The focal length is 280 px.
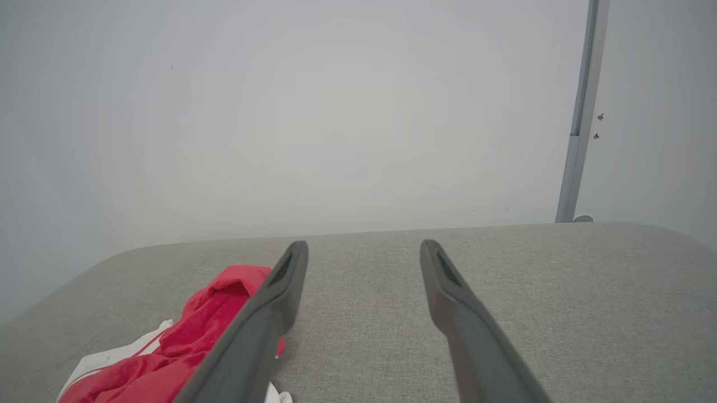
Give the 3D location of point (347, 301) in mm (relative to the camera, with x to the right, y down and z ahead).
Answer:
(-12, 117, 323)

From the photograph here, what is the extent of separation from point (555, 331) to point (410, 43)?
18.99 inches

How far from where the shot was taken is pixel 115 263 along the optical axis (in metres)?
0.55

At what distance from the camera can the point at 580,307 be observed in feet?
0.90

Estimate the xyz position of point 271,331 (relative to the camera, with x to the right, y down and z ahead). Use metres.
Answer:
(-0.024, 0.036, 0.076)

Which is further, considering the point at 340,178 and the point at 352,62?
the point at 340,178

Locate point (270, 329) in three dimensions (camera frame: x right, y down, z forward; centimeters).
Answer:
(-2.4, 3.5, 7.5)

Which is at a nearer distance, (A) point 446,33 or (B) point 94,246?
(A) point 446,33

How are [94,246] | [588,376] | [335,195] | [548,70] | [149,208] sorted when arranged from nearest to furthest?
[588,376]
[548,70]
[335,195]
[149,208]
[94,246]

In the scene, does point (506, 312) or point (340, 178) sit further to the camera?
point (340, 178)

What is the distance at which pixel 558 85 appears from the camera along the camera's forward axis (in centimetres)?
48.9

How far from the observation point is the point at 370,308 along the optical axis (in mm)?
310

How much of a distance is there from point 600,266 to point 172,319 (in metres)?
0.53

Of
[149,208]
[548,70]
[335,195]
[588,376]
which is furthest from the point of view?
[149,208]

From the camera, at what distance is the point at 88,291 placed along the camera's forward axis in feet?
1.52

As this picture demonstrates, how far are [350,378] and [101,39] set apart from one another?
808 millimetres

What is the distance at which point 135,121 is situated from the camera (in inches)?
24.93

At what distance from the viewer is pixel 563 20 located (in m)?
0.46

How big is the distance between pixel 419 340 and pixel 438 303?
21.3 centimetres

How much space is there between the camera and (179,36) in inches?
21.49

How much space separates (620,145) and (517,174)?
23.8cm

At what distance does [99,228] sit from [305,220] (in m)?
0.65

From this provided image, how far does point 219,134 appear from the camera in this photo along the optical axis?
2.026 feet
